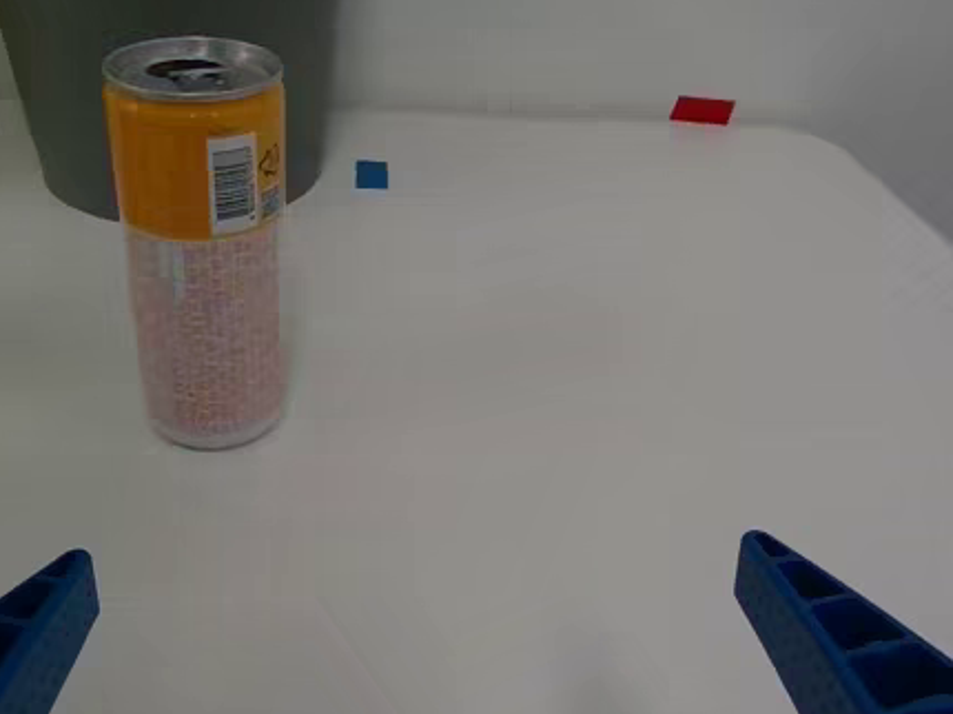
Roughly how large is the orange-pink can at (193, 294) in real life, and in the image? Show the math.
True size: about 13.9 cm
Edge pixels: (193, 36), (193, 446)
Size in the image = 446 - 36 = 410 px
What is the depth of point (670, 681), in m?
0.249
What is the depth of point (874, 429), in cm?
35.2
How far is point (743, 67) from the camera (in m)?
0.603
